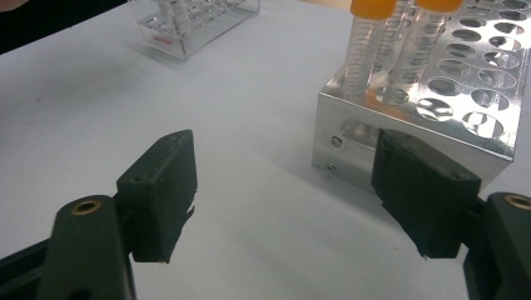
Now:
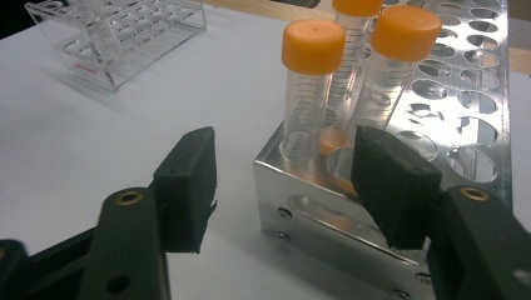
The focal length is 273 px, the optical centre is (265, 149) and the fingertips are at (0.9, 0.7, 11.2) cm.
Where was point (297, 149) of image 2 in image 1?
[354, 83]
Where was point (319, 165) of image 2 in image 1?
[370, 96]
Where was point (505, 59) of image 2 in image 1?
out of view
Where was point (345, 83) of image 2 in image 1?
[393, 31]
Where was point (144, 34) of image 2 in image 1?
[210, 13]
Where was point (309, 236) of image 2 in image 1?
[354, 165]
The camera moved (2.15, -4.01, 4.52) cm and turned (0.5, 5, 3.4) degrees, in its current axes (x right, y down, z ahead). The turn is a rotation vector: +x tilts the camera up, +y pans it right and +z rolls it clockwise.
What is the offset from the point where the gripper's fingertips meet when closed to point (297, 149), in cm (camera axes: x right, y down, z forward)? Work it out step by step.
Match in image 1: (354, 83)
Lens distortion: small
Corrected for the turn = (354, 83) rotated by (-0.5, -5, -3.4) degrees = (324, 83)
Shift in y = 83 - 149 = -66 px
Pixels from centre = 83 - 149 = -66 px
Depth = (focal length * move down - pixels from centre * move ahead) / shift = (273 * (-4.01) - (-66) * 4.52) / (-66) = (-1094.73 - (-298.32)) / (-66) = -796.41 / (-66) = 12.1 cm
Right of the camera = (x - centre x) * depth / focal length = (297 - 265) * 12.1 / 273 = 1.4 cm
Down from the camera = (y - centre y) * depth / focal length = (149 - 149) * 12.1 / 273 = 0.0 cm
Offset = (right, down, depth) - fingertips = (1.4, 0.0, 12.1) - (0.9, 0.7, 11.2) = (0.5, -0.7, 0.9) cm
Would the fingertips close on that exact spot? maybe
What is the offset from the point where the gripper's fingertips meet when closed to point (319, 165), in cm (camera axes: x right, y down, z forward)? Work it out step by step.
Match in image 1: (370, 96)
Lens distortion: small
Corrected for the turn = (370, 96) rotated by (-0.5, -5, -3.4) degrees = (340, 95)
Shift in y = 95 - 165 = -70 px
Pixels from centre = 95 - 149 = -54 px
Depth = (focal length * move down - pixels from centre * move ahead) / shift = (273 * (-4.01) - (-54) * 4.52) / (-70) = (-1094.73 - (-244.08)) / (-70) = -850.65 / (-70) = 12.2 cm
Right of the camera = (x - centre x) * depth / focal length = (319 - 265) * 12.2 / 273 = 2.4 cm
Down from the camera = (y - centre y) * depth / focal length = (165 - 149) * 12.2 / 273 = 0.7 cm
Offset = (right, down, depth) - fingertips = (2.4, 0.7, 12.2) - (0.9, 0.7, 11.2) = (1.5, 0.0, 1.0) cm
Would the fingertips close on that exact spot? maybe
